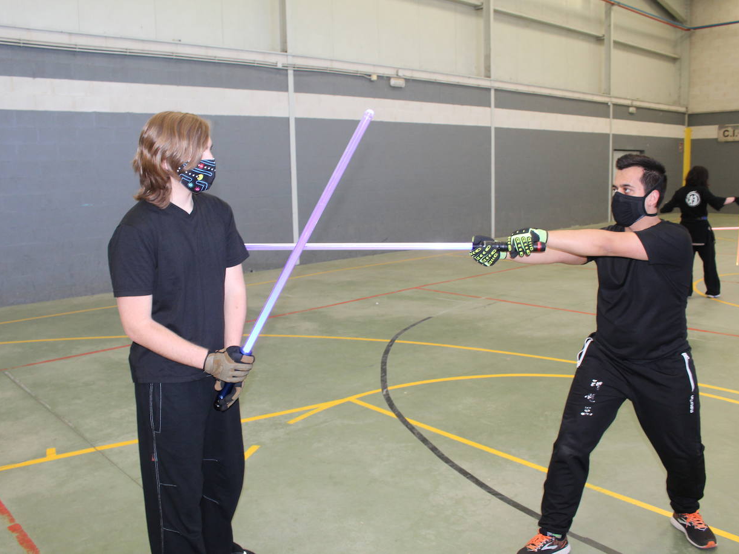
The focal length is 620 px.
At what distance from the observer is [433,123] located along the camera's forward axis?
14816 mm

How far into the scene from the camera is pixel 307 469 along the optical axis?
391 centimetres

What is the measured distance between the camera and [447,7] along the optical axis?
591 inches

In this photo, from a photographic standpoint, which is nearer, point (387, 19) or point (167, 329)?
point (167, 329)

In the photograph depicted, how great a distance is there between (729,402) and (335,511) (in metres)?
3.39

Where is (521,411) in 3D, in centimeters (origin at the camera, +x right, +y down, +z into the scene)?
(118, 104, 477)

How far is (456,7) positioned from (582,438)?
47.6 feet

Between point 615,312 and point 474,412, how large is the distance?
214 centimetres

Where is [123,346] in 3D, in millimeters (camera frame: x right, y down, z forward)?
(-2755, 776, 6918)

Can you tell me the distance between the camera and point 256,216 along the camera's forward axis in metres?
11.9

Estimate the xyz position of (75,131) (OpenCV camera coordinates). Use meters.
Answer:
(-4.56, -2.25, 9.59)

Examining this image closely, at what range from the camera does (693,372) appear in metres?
2.82

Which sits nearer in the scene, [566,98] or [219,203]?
[219,203]

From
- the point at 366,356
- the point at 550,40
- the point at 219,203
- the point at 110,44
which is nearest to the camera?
the point at 219,203

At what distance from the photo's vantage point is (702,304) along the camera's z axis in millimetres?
8430

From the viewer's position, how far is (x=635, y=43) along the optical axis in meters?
20.8

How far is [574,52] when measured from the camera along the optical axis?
735 inches

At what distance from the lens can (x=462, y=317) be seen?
26.0ft

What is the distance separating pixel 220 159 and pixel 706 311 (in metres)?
8.22

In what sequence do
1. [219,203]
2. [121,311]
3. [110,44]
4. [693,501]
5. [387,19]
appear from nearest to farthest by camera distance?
1. [121,311]
2. [219,203]
3. [693,501]
4. [110,44]
5. [387,19]

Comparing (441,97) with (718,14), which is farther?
(718,14)

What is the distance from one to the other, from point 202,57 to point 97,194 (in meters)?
3.05

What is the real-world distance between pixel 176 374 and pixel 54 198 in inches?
335
